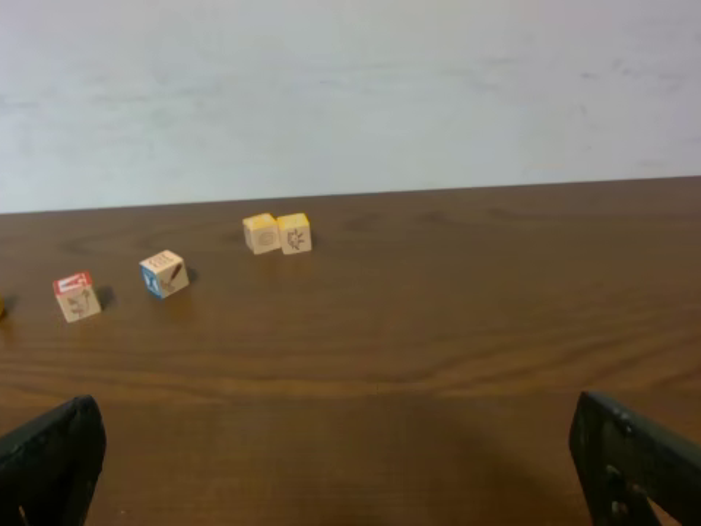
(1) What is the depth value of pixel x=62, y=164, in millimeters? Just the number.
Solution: 580
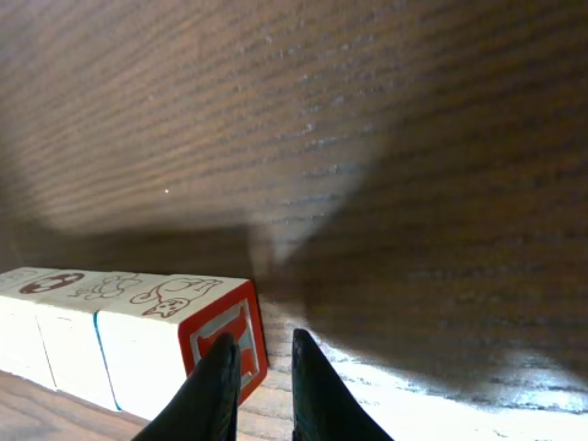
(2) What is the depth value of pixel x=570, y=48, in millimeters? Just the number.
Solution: 70
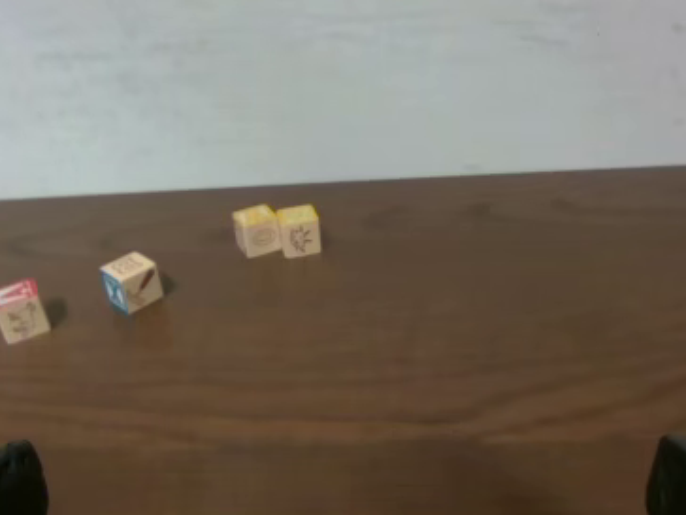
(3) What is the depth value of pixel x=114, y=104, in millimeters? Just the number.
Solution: 574
